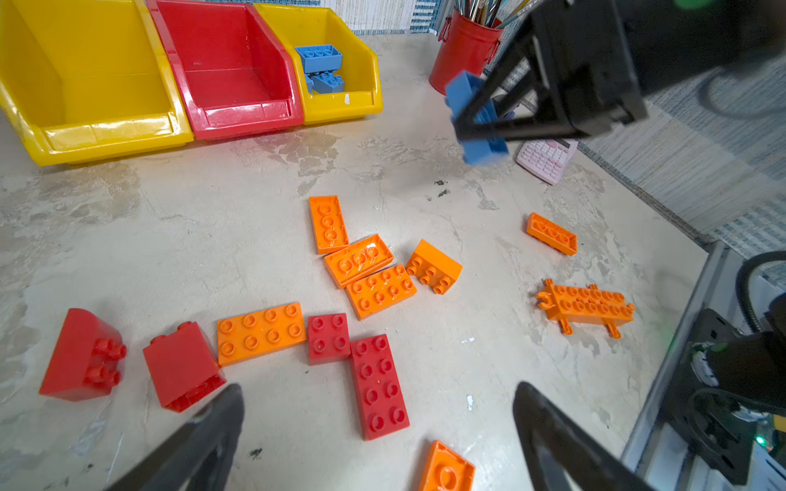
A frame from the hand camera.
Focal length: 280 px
> Going left to right through the image, is the pink calculator the first of the orange brick seen at (331, 237) and the pink calculator you would count?
[A] no
[B] yes
[A]
> After turning this image 90 degrees to the right, is the pink calculator in the top or bottom half?
[A] top
[B] bottom
[B]
> Which thirds line would the orange lego seen at (258, 333) have to cross the centre of the frame to reach: right or left?
[A] right
[B] left
[A]
> Of the two upright gridlines in a rule-of-thirds overlay, which one, left or right, is more distant from the orange lego seen at (258, 333)?
[A] left
[B] right
[B]
> If you swept your eyes down from the top edge of the picture, which of the orange lego seen at (258, 333) or the pink calculator would you come to first?
[A] the orange lego
[B] the pink calculator
[B]
